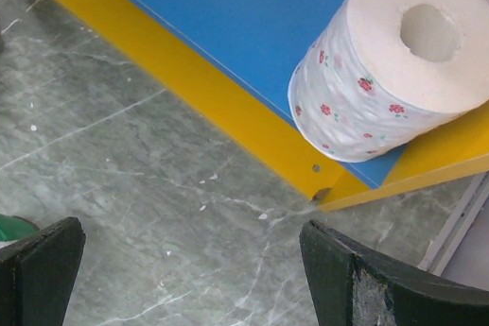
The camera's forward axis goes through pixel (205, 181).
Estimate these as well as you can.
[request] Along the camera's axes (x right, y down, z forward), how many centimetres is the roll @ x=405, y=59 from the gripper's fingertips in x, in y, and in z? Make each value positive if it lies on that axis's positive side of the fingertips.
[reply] (12.3, -9.1, 7.3)
